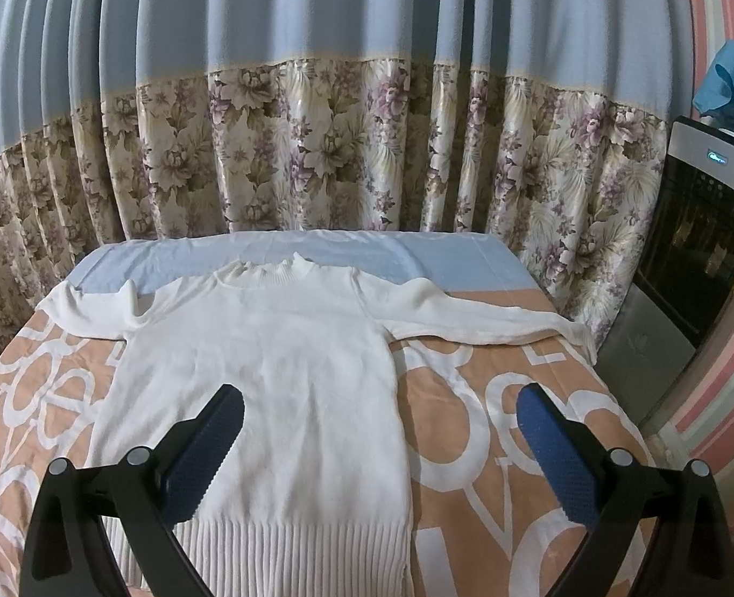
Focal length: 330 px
Checking: how far is pixel (290,442) from pixel (161,75) in centimetres?

90.2

Answer this for the image: pixel (290,442) closer to the camera than pixel (509,34)?

Yep

camera to pixel (253,419) distance pls
In centimetres, please.

32.1

